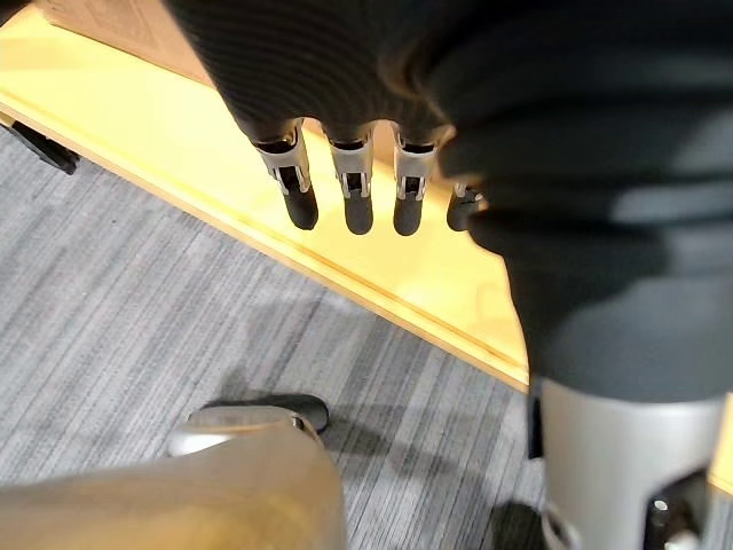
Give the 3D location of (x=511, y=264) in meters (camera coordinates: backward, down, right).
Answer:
(-0.061, -0.003, 0.023)

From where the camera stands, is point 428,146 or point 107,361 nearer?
point 428,146

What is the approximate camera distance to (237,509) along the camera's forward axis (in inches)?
4.53

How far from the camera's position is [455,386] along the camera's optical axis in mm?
596

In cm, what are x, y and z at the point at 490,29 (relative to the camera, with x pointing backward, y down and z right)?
(-4.8, -3.4, 1.5)

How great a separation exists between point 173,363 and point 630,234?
2.184 ft

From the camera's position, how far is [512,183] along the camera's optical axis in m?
0.06

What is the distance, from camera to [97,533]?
9.3 centimetres

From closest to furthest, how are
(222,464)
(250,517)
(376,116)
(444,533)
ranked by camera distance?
(376,116)
(250,517)
(222,464)
(444,533)

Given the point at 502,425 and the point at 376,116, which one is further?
the point at 502,425

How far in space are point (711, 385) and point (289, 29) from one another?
0.09 metres

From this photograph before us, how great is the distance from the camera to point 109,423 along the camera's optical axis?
0.55 m

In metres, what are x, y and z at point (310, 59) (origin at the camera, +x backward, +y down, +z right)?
(-0.068, -0.044, -0.014)

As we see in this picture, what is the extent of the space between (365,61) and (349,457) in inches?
23.48

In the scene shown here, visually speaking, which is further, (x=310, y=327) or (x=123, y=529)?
(x=310, y=327)

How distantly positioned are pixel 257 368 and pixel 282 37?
58.5cm

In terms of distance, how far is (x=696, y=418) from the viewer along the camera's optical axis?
1.98 inches

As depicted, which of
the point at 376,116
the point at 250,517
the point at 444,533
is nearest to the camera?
the point at 376,116

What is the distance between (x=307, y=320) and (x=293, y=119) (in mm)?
528

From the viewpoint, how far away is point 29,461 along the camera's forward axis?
0.53 meters

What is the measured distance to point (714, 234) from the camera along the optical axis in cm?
4.4

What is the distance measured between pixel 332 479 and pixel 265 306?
1.395 feet

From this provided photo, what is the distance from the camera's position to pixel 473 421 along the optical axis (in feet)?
1.91
